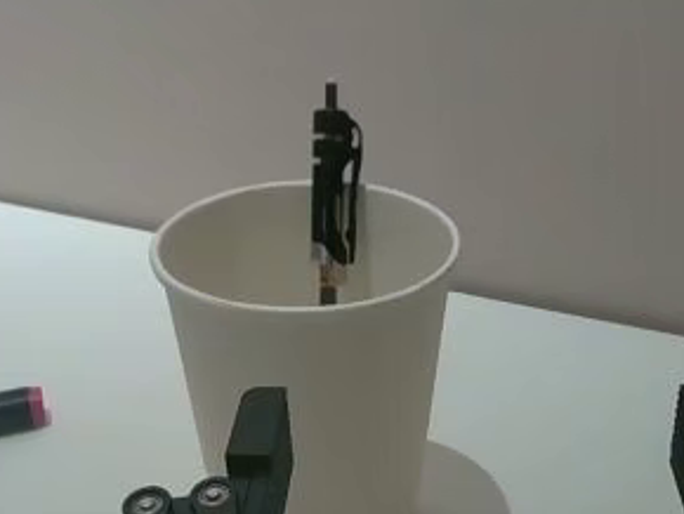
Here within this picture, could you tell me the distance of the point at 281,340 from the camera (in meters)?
0.238

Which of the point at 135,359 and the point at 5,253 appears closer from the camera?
the point at 135,359

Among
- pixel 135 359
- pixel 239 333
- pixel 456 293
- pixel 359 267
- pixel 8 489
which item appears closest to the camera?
pixel 239 333

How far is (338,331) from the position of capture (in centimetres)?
23.6

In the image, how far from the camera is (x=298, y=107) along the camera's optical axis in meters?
0.478

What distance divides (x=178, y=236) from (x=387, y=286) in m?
0.069

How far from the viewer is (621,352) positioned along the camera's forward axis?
0.421 metres

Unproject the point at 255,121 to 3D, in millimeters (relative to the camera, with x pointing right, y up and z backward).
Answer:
(-45, 72, -493)

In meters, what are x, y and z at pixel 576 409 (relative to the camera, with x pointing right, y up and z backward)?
(0.098, -0.063, -0.382)

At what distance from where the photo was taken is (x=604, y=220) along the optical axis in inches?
16.97

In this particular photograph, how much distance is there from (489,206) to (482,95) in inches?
2.23

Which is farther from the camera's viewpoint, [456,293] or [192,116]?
[192,116]

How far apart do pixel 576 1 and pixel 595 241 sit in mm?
115

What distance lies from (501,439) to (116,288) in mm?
223

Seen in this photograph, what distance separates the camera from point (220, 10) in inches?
18.66

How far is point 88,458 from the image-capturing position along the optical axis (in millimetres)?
365

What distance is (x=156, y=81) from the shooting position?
0.510m

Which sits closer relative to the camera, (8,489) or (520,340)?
(8,489)

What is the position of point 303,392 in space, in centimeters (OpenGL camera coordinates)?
(-1.0, -3.5, -24.6)

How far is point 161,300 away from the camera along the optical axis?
0.477m

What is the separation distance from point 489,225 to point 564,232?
1.51 inches

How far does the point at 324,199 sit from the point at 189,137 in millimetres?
236

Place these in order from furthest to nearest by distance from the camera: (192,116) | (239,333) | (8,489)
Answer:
(192,116) → (8,489) → (239,333)
